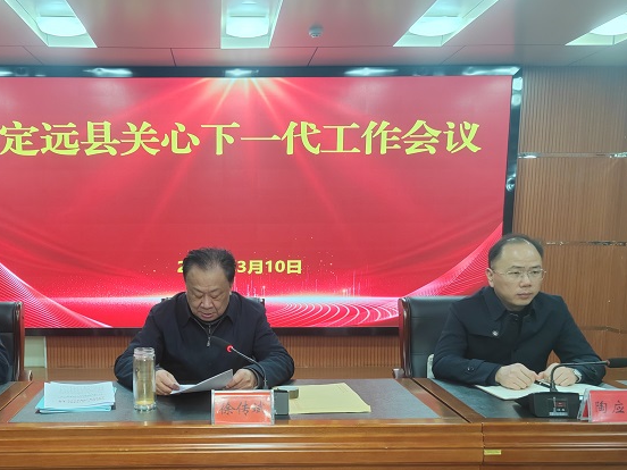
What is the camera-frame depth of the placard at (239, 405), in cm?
197.2
